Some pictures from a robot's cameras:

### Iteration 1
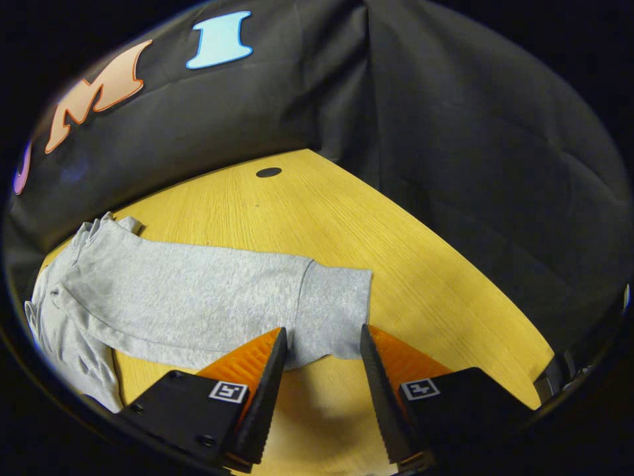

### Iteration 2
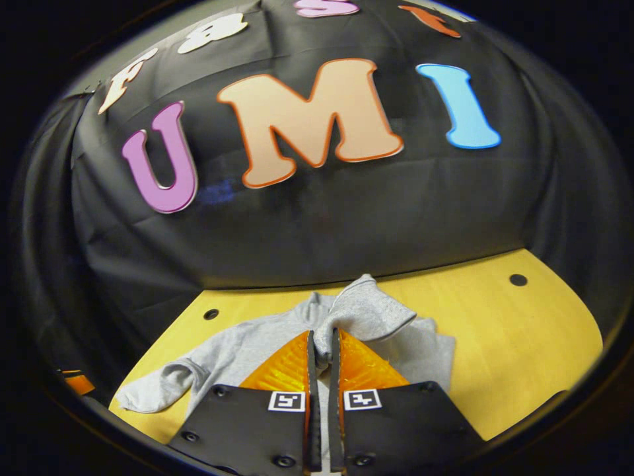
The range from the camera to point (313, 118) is 16.4 in.
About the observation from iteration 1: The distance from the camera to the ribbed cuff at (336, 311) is 6.4 in.
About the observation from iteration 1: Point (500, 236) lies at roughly 17.8 in from the camera.
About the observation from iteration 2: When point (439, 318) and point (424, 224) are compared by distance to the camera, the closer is point (439, 318).
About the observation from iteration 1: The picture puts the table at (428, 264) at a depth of 7.9 in.
